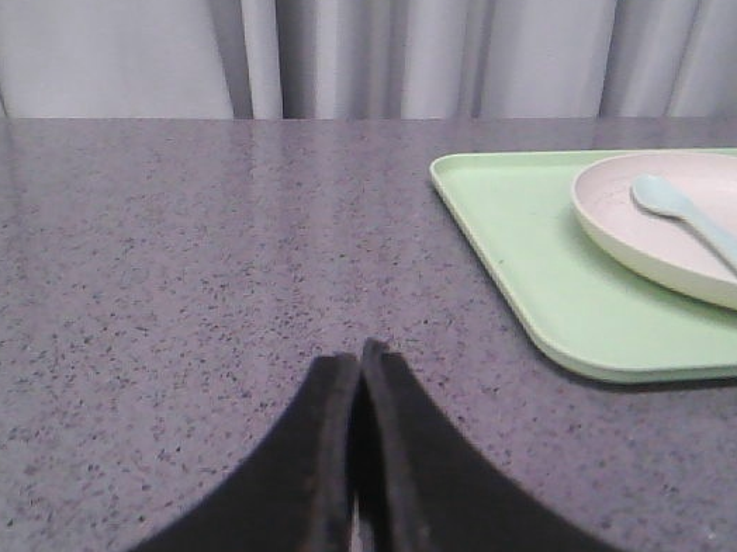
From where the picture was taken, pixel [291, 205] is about 45.6 centimetres away.
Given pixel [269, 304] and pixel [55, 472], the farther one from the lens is pixel [269, 304].
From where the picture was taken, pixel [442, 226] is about 43.6 centimetres away.
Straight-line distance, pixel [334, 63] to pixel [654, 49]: 30.5 centimetres.
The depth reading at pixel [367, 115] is 67.1 centimetres.
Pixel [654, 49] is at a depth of 65.2 centimetres.
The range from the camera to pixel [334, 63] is 61.4 centimetres.
